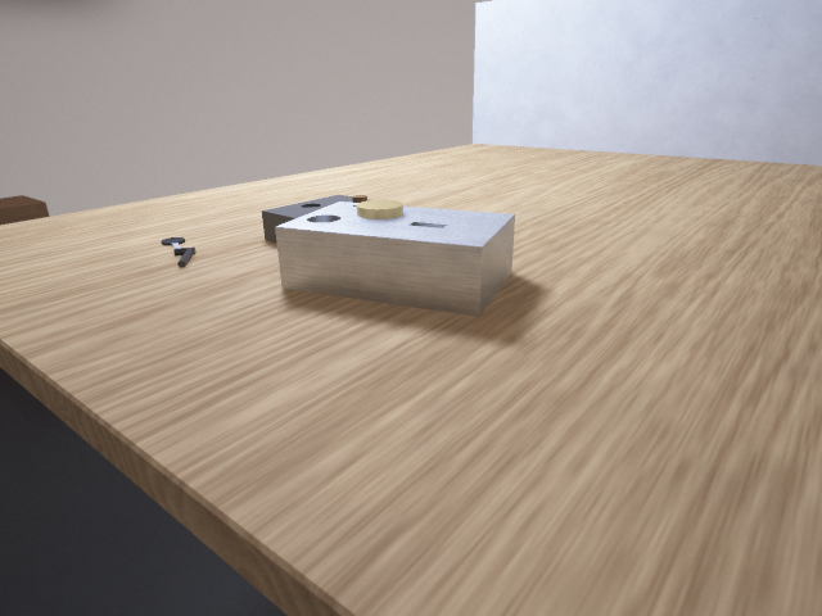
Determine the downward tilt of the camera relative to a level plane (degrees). 23
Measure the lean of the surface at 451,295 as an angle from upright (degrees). 0
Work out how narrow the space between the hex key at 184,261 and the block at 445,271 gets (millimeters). 123
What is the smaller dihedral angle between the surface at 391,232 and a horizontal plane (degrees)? 2
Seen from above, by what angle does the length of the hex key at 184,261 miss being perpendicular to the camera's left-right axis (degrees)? 9
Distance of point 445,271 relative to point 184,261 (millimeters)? 278
